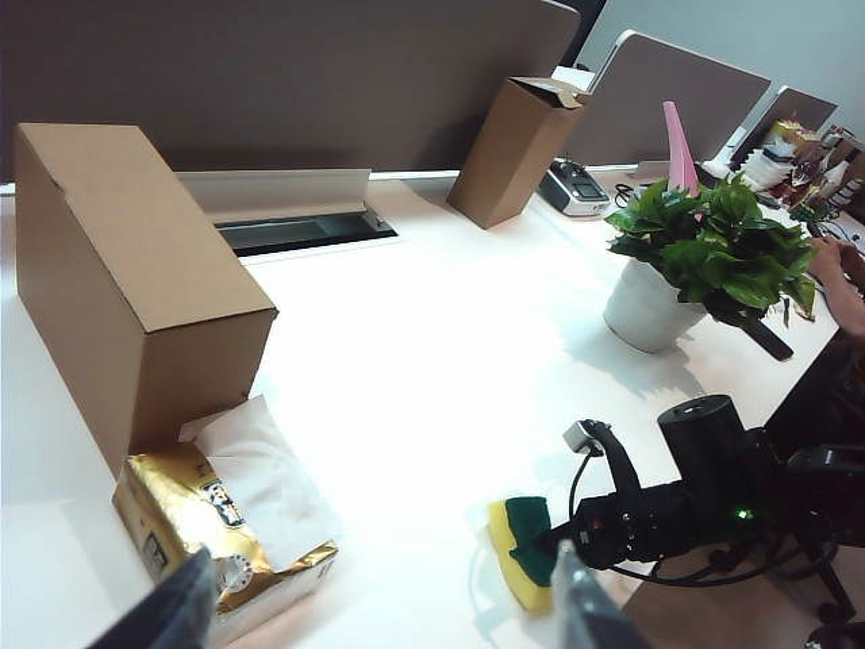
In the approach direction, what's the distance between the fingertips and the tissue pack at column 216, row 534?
226 millimeters
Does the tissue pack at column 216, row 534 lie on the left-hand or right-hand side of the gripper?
left
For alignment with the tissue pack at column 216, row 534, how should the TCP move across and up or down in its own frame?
144 millimeters left, then 241 millimeters down
